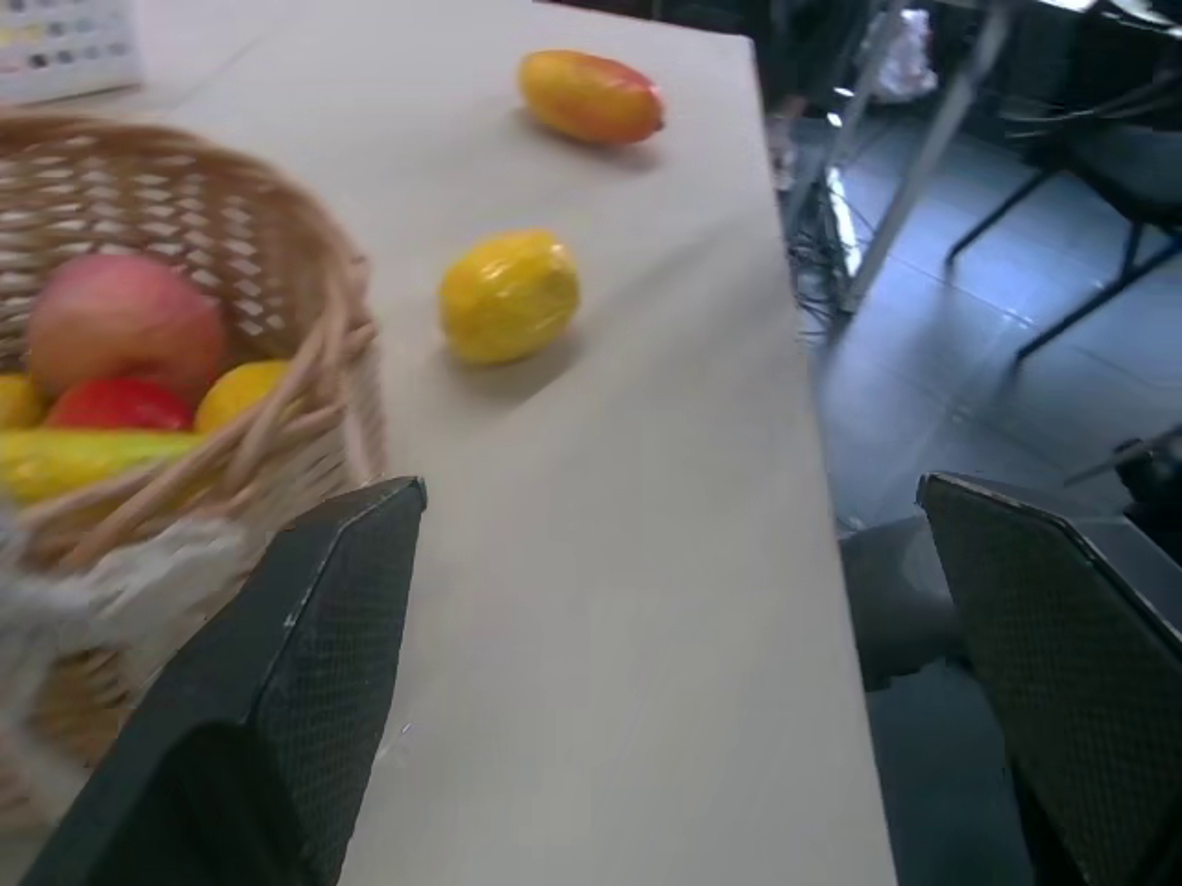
Work out how long the mango located at (588, 96) is. (Unit: cm)
About 9.7 centimetres.
Find which of the mango located at (588, 96) and the glossy yellow lemon located at (510, 294) lies farther from the camera.
The mango.
Planning a pinch grasp on the glossy yellow lemon located at (510, 294): how wide is it, in cm?
About 6.3 centimetres.
